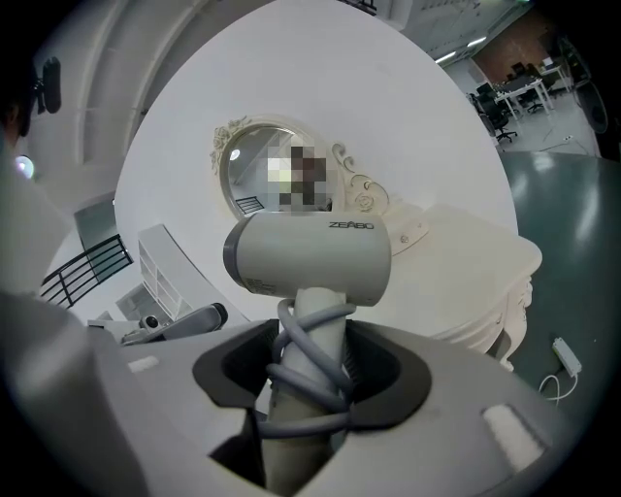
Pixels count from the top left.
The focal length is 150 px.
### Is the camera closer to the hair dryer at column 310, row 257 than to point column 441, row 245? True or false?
True.

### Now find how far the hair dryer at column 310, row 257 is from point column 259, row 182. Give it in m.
0.643

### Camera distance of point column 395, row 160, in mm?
428

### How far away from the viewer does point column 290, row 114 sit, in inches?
16.9

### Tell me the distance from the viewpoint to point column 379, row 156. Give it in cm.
43.6

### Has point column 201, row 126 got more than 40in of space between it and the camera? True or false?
False.

